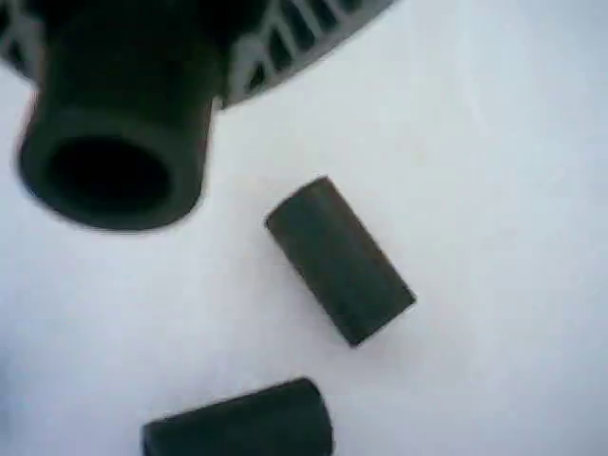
Find the distance between the point at (x=432, y=334) and the camera.
1: 122 millimeters
2: 62 millimeters
3: 243 millimeters
=> 3
Depth reading at the point at (x=207, y=207)?
1: 229 millimeters
2: 370 millimeters
=> 1
Quick one: depth of the point at (x=277, y=371)?
1: 260 millimeters
2: 124 millimeters
=> 1
Estimate the camera's range to the point at (x=55, y=287).
1: 255 millimeters
2: 162 millimeters
3: 401 millimeters
=> 1
